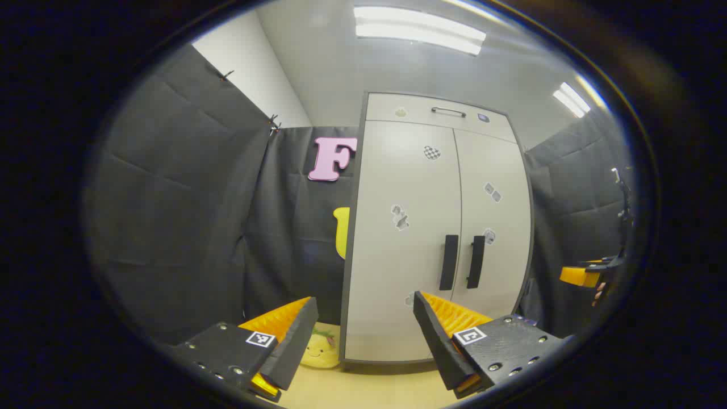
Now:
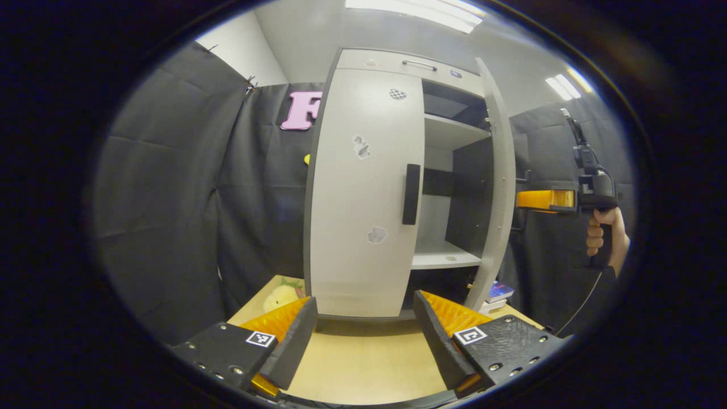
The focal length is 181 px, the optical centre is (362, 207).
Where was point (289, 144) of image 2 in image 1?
[317, 195]
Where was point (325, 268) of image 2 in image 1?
[362, 329]
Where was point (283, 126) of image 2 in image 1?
[310, 176]
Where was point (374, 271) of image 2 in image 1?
[409, 330]
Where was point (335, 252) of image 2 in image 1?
[373, 315]
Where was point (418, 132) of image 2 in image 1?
[454, 196]
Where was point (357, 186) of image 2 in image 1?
[396, 256]
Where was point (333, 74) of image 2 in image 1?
[364, 127]
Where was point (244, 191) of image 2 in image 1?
[273, 240]
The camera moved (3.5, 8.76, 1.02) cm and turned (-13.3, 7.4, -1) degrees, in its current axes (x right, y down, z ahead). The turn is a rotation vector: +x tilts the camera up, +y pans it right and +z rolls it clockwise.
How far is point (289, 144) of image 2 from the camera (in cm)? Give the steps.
Match in image 1: (317, 195)
Lens distortion: too large to triangulate
Depth ≈ 85.0 cm
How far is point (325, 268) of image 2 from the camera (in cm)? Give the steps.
Match in image 1: (362, 329)
Lens distortion: too large to triangulate
Depth ≈ 43.6 cm
